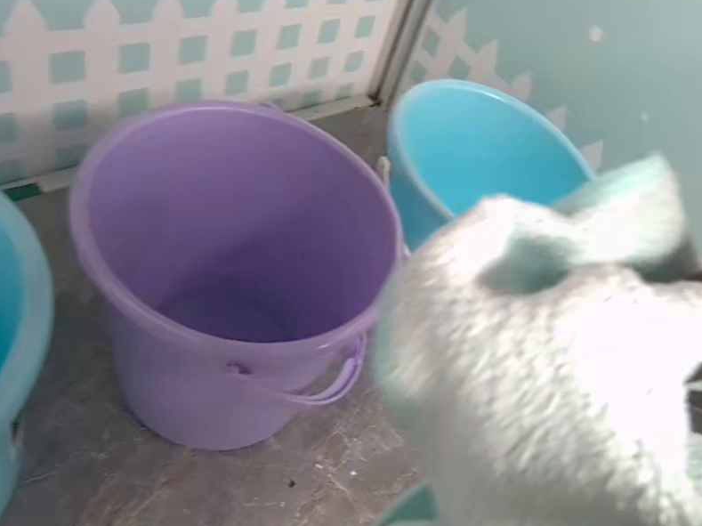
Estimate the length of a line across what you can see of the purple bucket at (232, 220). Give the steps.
Real size ≈ 20.9 cm
Edge pixels: (110, 308), (395, 214)
Size in pixels = √((395 − 110)² + (308 − 214)²) = 300 px
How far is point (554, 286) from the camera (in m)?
0.123
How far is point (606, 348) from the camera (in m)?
0.104
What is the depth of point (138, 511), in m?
0.428
